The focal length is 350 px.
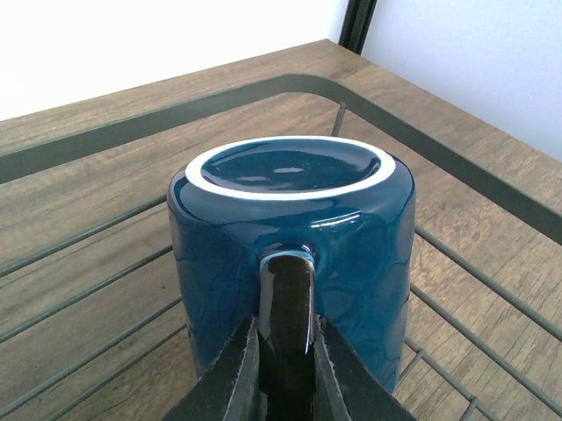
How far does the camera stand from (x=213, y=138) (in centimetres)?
31.4

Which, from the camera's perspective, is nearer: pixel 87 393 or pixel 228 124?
pixel 87 393

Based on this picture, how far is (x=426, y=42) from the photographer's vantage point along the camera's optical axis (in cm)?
47.1

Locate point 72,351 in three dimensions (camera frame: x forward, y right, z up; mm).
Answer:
(176, -110, -71)

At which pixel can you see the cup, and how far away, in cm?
[290,219], 8.8 cm

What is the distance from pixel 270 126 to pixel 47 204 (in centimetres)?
19.9

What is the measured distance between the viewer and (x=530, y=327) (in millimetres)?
222

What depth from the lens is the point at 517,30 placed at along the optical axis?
392 millimetres

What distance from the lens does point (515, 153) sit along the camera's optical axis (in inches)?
14.41

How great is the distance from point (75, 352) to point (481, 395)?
0.721 feet

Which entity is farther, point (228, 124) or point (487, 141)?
point (487, 141)

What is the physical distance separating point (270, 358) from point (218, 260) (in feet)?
0.104

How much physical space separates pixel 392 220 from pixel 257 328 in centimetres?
4.9

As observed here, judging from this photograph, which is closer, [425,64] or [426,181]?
[426,181]

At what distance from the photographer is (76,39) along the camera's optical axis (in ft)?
0.963

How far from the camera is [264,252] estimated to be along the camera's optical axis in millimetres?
85

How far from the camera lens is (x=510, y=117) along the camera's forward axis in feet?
1.423

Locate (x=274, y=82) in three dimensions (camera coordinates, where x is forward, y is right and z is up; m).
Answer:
(0.162, -0.005, 0.062)
